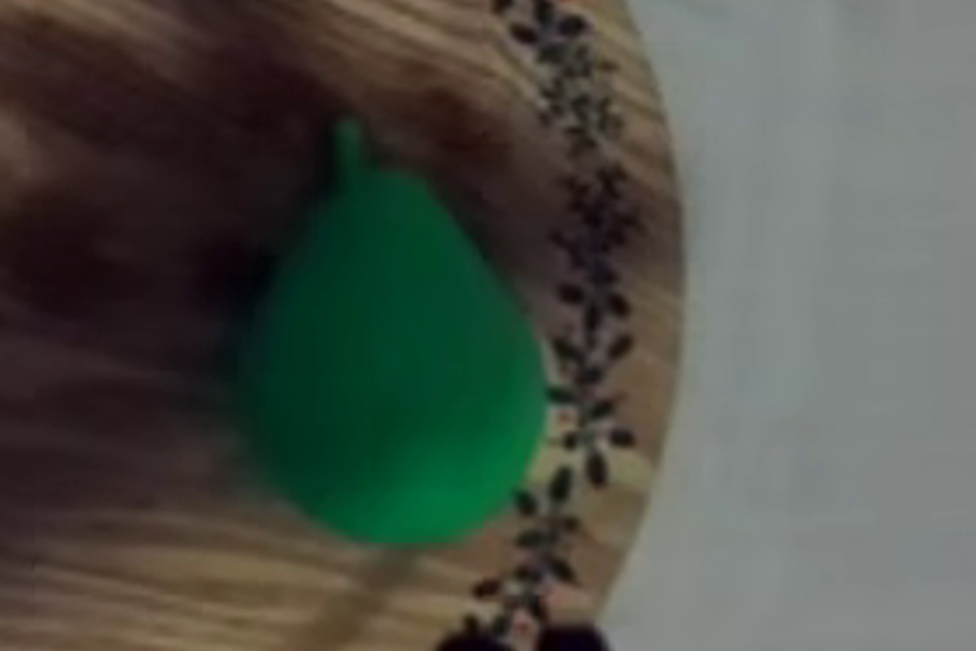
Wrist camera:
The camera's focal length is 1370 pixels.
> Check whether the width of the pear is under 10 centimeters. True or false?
True.
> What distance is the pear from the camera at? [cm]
25.9
